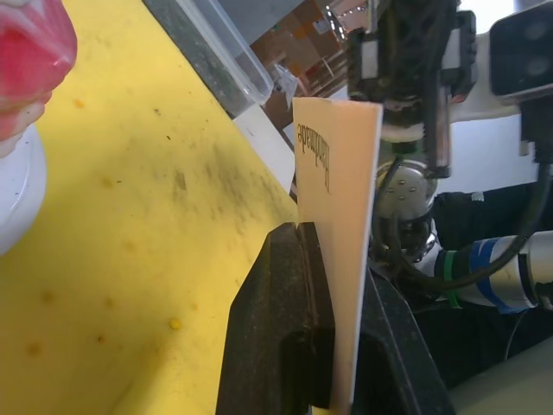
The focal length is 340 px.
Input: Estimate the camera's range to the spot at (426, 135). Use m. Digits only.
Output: 0.168
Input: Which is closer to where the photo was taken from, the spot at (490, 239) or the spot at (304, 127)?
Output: spot at (304, 127)
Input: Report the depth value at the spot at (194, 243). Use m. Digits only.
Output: 0.212
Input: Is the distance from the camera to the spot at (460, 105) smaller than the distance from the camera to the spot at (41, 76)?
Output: No
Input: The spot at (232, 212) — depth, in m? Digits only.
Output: 0.274
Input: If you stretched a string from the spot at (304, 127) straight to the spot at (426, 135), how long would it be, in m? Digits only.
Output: 0.105
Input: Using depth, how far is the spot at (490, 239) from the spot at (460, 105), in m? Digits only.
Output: 0.181
